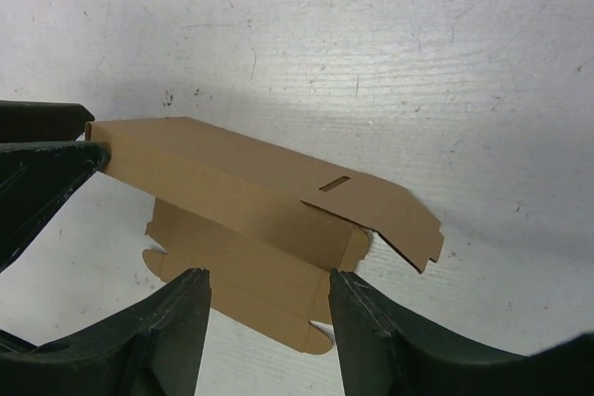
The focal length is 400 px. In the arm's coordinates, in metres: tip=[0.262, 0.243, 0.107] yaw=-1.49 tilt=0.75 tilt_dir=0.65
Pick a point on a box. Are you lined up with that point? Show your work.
Box: at (256, 212)
Where the gripper would land if it went straight down: (281, 244)
Gap right in the picture ≈ -0.013 m
Gap up in the picture ≈ 0.012 m
Picture right, in the arm's axes = (cos(yaw), sin(yaw)) = (cos(-1.49), sin(-1.49)) = (0.081, -0.997)
Picture up, in the arm's axes = (-sin(yaw), cos(yaw)) = (0.997, 0.081)
Move = gap right · picture right + gap up · picture up = -0.013 · (0.081, -0.997) + 0.012 · (0.997, 0.081) = (0.011, 0.014) m
Goal = tip + move = (0.262, 0.243) + (0.011, 0.014) = (0.273, 0.257) m
Distance to move = √(0.011² + 0.014²) = 0.018 m
Lined up (within 0.02 m)? 0.018 < 0.02, so yes
